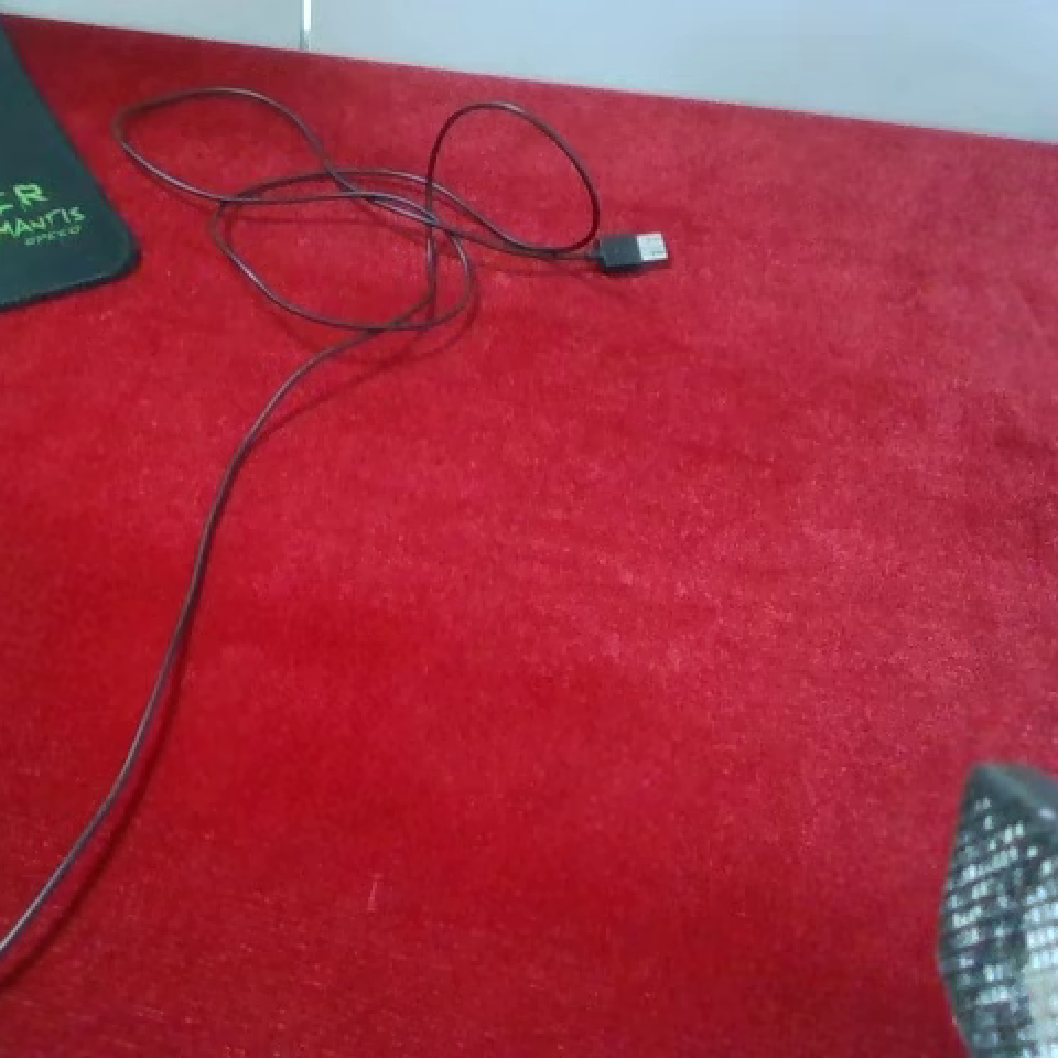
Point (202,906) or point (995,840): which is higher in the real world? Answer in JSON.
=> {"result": "point (995,840)"}
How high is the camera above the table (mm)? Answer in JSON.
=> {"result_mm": 363}
